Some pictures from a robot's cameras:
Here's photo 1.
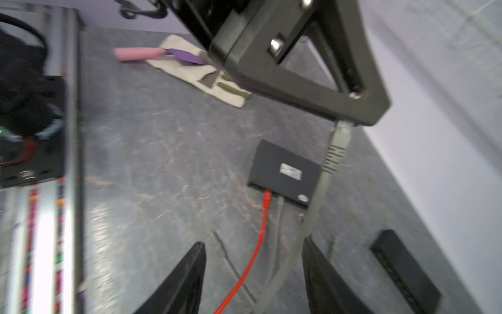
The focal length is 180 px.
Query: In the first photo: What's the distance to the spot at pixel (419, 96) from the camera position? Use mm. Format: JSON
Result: {"estimate_mm": 464}
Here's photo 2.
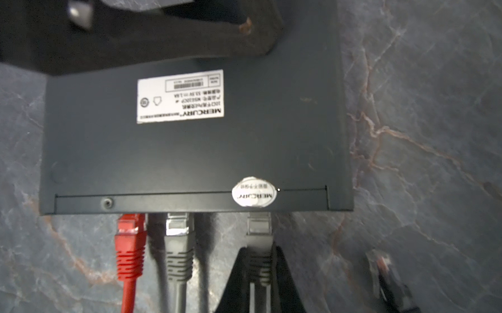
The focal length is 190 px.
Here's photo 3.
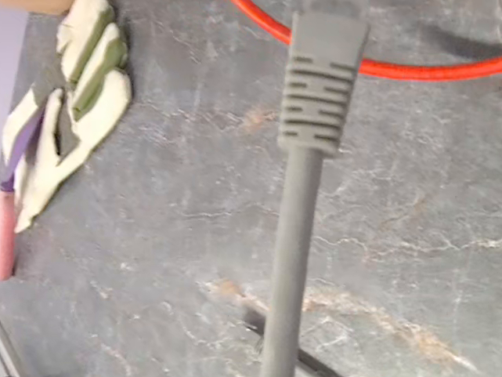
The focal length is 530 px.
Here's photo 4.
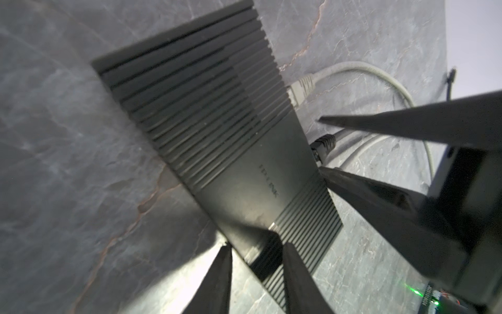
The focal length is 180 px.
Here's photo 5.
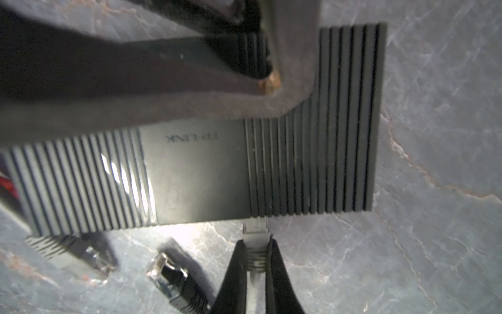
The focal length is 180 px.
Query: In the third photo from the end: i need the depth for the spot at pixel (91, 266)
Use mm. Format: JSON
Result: {"estimate_mm": 467}
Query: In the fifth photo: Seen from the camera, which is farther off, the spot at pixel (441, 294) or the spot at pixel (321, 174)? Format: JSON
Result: {"estimate": "spot at pixel (441, 294)"}
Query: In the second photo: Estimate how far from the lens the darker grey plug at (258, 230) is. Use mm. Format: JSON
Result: {"estimate_mm": 95}
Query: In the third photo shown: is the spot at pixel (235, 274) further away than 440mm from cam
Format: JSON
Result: {"estimate": false}
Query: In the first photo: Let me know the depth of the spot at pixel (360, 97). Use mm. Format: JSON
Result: {"estimate_mm": 92}
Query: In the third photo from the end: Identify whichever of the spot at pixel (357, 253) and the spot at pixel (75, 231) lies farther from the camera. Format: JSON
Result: {"estimate": "spot at pixel (75, 231)"}
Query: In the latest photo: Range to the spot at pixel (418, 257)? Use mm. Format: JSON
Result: {"estimate_mm": 111}
